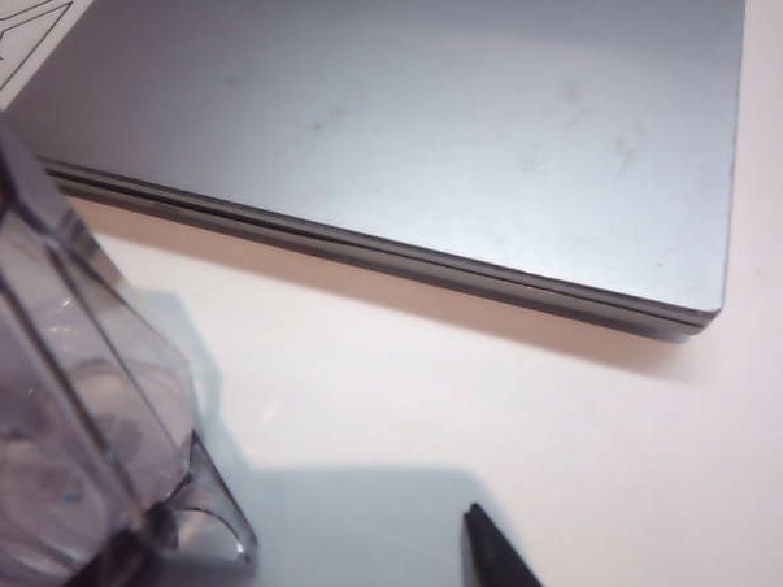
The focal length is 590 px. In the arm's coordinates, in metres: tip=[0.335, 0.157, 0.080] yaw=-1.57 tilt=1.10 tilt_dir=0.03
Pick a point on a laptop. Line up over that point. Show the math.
Laptop: at (518, 144)
Spot straight below the gripper: (348, 569)
Offset right in the image ≈ 0.048 m
Offset up in the image ≈ 0.113 m
Image right, in the arm's axes = (cos(yaw), sin(yaw)) = (cos(-1.57), sin(-1.57)) = (0.001, -1.000)
Image up, in the arm's axes = (-sin(yaw), cos(yaw)) = (1.000, 0.001)
Move = offset right × image right + offset up × image up = 0.048 × (0.001, -1.000) + 0.113 × (1.000, 0.001) = (0.113, -0.048) m
New position = tip + move = (0.335, 0.157) + (0.113, -0.048) = (0.448, 0.109) m
Distance to move = √(0.113² + (-0.048)²) = 0.123 m
Lined up before the move (within 0.02 m)? 0.123 ≥ 0.02, so no
